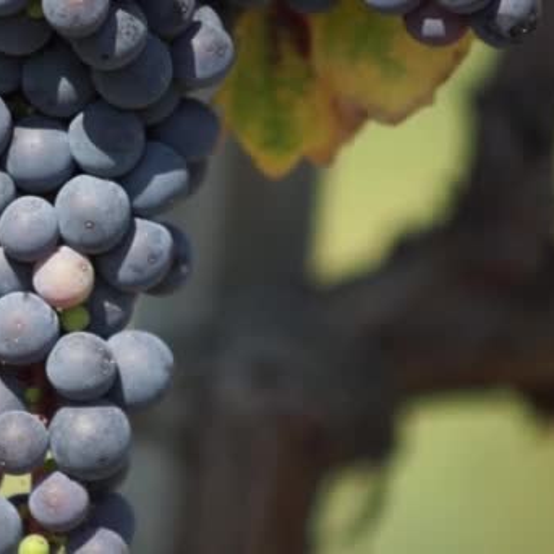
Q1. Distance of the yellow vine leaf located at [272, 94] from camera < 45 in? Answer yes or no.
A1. Yes

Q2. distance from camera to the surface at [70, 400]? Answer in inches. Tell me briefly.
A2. Close to 16.7 in.

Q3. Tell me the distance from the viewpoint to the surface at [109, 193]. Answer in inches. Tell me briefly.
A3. Around 16.7 in.

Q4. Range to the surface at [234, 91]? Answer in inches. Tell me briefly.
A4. About 19.3 in from the camera.

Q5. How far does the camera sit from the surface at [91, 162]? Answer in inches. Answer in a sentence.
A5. The camera is 16.7 in from the surface at [91, 162].

